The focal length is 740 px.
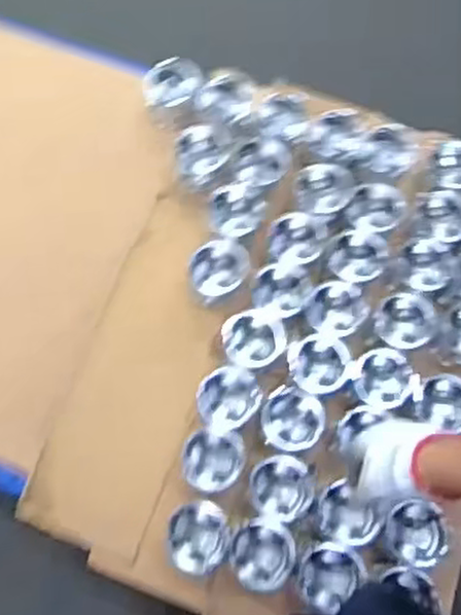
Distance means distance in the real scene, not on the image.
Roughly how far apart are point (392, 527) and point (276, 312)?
36.6 centimetres

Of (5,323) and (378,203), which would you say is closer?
(378,203)

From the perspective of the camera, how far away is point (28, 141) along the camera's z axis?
168.4 cm

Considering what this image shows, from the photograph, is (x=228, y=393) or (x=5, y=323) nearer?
(x=228, y=393)

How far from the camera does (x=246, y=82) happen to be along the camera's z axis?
4.467 feet

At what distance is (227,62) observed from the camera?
2.206 m

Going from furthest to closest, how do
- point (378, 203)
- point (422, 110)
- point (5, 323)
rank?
point (422, 110) → point (5, 323) → point (378, 203)

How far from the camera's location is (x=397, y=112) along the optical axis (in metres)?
2.124

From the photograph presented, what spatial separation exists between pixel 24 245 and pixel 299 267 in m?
0.815

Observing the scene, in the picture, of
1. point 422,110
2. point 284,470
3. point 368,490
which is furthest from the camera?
point 422,110

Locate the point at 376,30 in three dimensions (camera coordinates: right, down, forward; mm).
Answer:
(418, -797, 2062)

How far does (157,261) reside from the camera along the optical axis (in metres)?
1.346

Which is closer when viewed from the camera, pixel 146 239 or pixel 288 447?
pixel 288 447

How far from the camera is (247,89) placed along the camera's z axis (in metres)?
1.363

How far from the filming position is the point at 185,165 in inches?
53.16

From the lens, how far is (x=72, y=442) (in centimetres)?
124.0

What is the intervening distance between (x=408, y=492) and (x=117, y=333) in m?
0.763

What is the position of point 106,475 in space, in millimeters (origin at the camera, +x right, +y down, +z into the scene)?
(-203, 266, 1244)

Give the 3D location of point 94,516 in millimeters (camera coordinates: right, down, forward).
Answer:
(-217, 322, 1217)

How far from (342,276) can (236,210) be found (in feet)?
0.704

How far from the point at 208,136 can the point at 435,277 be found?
46.4 cm

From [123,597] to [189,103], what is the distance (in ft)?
3.031

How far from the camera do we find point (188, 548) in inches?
45.85
